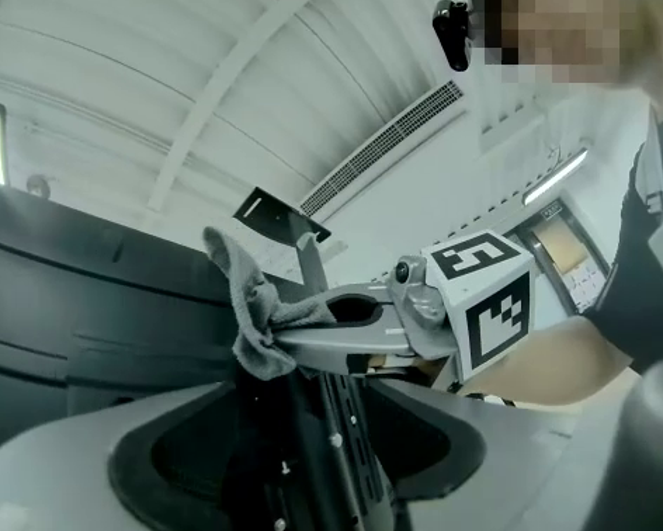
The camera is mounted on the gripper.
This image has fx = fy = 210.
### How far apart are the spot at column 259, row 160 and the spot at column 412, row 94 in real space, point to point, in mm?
Just about 1229 mm.

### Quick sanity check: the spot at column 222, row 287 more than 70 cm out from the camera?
nope

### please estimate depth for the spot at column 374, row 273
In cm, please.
Close to 372.6 cm.

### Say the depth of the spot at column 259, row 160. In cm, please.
The camera is 142.9 cm from the spot at column 259, row 160.

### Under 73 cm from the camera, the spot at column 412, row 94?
nope

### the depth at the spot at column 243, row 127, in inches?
Approximately 46.5 in.

